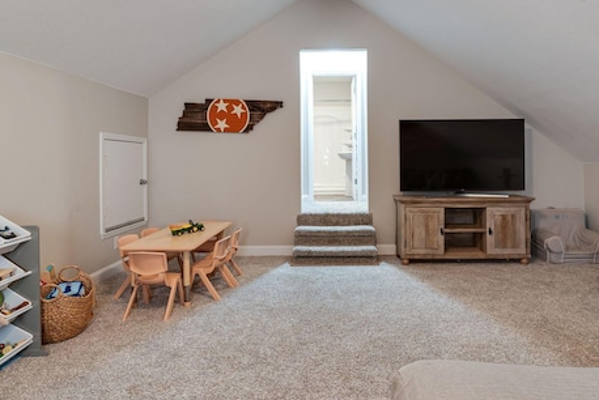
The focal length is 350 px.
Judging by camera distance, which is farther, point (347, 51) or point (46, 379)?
point (347, 51)

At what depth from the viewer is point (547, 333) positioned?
2.21 m

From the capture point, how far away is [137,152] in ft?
14.0

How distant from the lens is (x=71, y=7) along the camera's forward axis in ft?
8.22

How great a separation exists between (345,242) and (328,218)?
37cm

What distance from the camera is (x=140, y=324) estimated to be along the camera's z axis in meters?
2.74

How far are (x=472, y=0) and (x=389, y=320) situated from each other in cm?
259

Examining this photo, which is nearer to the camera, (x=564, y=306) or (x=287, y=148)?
(x=564, y=306)

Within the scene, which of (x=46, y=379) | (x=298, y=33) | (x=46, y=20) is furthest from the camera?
(x=298, y=33)

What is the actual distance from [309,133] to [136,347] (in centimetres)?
331

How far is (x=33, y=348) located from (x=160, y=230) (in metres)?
1.37

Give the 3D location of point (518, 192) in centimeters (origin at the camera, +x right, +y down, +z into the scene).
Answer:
(276, -9, 409)

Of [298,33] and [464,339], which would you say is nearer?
[464,339]

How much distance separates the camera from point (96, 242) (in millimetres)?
3644

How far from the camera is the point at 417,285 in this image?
3226 millimetres

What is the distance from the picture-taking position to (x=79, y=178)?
3.36 meters

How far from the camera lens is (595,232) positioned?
3.75 m

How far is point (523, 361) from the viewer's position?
193 centimetres

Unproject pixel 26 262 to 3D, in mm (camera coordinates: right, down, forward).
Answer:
(-1655, 367, 2416)

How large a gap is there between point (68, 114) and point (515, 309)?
4.03 metres

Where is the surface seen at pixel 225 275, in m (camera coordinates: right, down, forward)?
(-0.66, 0.68, 3.41)

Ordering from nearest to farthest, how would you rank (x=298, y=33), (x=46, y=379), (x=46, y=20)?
1. (x=46, y=379)
2. (x=46, y=20)
3. (x=298, y=33)

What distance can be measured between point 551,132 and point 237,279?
3914mm
